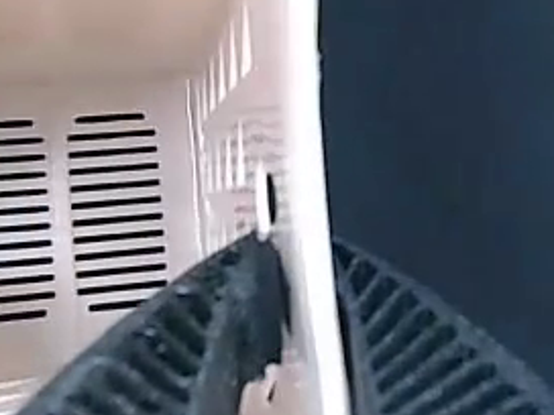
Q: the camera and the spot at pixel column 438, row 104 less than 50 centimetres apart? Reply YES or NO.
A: YES
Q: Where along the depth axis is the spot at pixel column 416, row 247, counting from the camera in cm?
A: 28 centimetres
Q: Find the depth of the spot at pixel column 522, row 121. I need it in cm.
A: 30 centimetres
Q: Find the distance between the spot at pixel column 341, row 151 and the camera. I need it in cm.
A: 28 centimetres
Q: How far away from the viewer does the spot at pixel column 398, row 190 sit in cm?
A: 28 centimetres
